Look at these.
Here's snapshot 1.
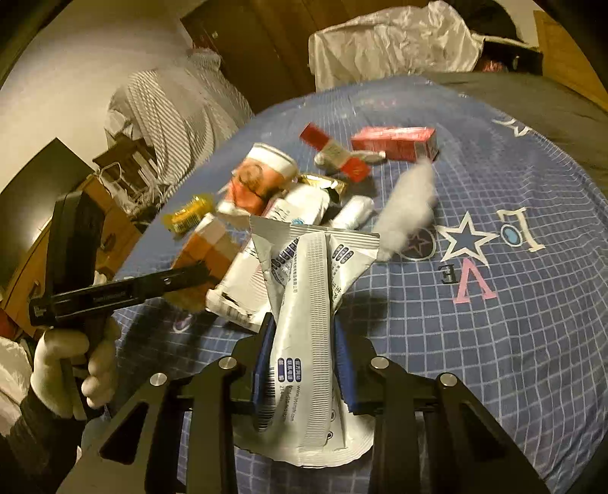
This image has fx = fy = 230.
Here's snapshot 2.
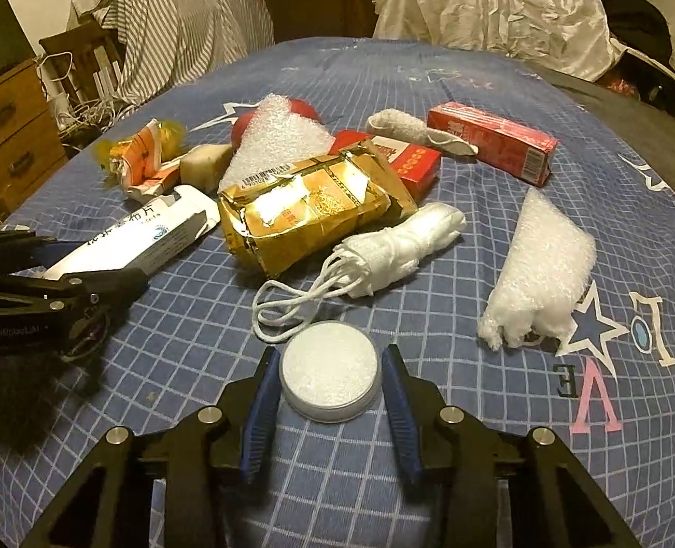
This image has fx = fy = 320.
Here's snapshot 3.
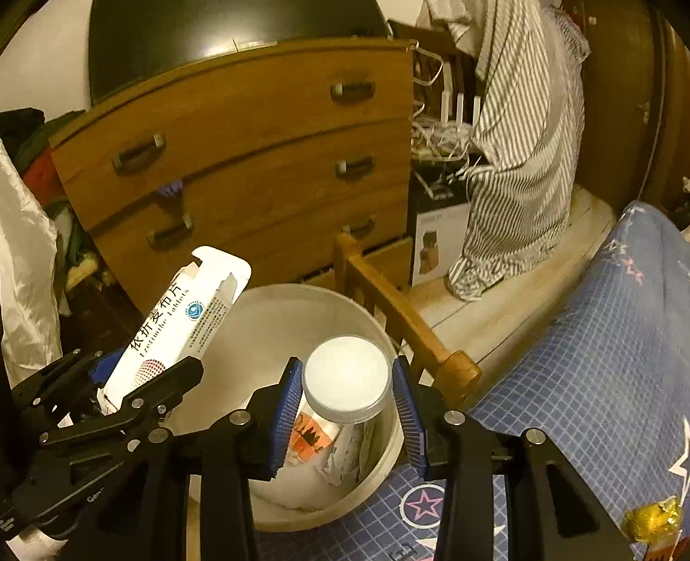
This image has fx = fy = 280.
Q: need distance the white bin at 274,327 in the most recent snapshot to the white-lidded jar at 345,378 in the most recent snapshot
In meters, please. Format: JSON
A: {"estimate_m": 0.246}
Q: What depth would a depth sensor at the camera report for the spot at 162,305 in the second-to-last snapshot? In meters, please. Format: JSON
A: {"estimate_m": 0.153}
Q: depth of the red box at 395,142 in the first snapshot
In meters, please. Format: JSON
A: {"estimate_m": 0.288}
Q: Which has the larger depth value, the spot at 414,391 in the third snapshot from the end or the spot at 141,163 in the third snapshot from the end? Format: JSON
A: {"estimate": "spot at 141,163 in the third snapshot from the end"}
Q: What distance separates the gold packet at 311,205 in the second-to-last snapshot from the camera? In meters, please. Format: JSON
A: {"estimate_m": 0.161}
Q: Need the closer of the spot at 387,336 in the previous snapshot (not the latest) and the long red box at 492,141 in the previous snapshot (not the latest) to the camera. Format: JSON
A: {"estimate": "spot at 387,336 in the previous snapshot (not the latest)"}
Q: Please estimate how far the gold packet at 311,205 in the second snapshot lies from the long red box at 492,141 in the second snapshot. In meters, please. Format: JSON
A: {"estimate_m": 0.194}
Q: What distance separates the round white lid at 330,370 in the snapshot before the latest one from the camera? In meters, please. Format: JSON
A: {"estimate_m": 0.113}
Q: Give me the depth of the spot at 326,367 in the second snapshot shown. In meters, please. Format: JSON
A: {"estimate_m": 0.114}
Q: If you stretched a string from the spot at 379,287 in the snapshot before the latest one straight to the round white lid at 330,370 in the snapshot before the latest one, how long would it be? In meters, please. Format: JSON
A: {"estimate_m": 0.054}
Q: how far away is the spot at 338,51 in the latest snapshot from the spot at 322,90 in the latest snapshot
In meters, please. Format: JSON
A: {"estimate_m": 0.097}
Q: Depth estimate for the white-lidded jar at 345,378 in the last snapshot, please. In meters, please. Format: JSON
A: {"estimate_m": 0.114}
